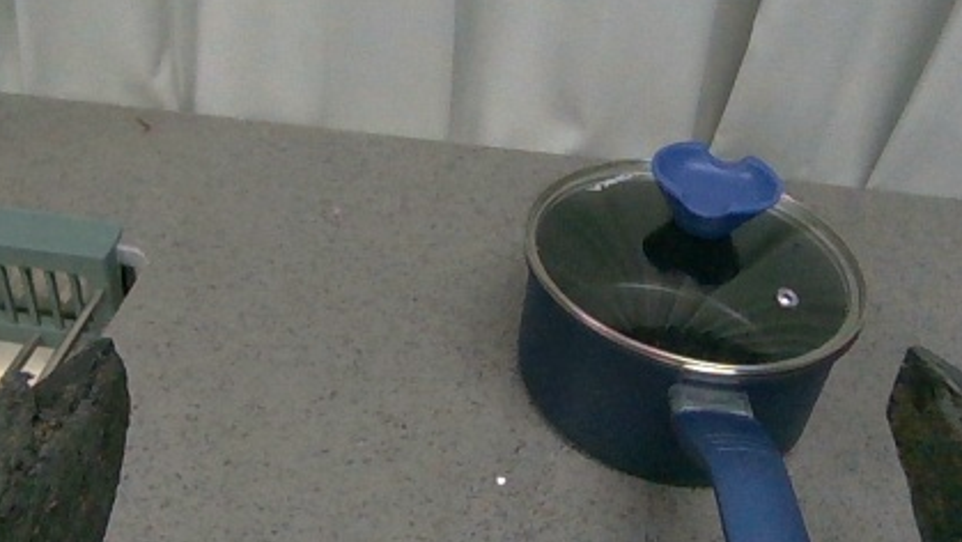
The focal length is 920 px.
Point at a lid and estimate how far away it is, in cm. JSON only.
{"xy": [793, 308], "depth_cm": 43.9}
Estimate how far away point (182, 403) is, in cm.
47.5
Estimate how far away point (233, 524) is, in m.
0.413
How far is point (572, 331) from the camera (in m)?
0.426
